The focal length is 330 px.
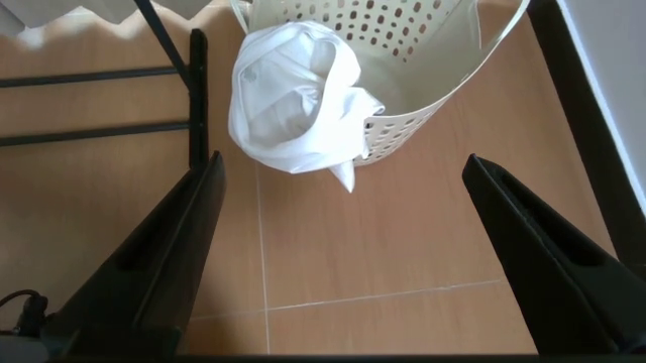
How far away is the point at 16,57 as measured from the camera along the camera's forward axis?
2.846 feet

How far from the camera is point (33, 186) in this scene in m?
0.75

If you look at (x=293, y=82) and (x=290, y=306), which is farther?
(x=290, y=306)

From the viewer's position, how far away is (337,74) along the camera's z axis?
43.2 cm

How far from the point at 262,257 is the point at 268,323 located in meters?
0.13

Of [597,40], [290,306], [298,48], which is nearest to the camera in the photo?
[298,48]

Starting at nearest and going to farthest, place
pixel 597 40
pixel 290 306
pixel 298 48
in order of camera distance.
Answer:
pixel 298 48 → pixel 290 306 → pixel 597 40

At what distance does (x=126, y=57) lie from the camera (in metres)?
0.88

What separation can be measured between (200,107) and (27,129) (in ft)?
1.41

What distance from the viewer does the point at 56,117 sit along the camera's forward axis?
81.0 cm

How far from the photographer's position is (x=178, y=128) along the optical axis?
2.623 feet

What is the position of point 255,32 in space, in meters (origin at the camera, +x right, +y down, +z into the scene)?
(-0.090, -0.205, 0.453)

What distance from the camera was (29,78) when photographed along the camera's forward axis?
0.84 meters

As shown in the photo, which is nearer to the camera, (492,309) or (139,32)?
(492,309)

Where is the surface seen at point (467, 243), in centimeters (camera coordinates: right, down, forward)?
(33.4, 14.5, 73.8)

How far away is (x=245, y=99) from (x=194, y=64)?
463 millimetres

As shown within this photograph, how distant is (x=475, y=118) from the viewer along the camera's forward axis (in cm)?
84.6

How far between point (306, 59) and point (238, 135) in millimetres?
149

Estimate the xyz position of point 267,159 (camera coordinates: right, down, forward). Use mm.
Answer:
(-81, -31, 500)

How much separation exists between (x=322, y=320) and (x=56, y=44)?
39.50 inches

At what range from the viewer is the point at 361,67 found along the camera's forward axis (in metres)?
0.87

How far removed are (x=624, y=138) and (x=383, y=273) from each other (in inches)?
25.66

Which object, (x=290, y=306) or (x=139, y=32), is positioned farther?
(x=139, y=32)
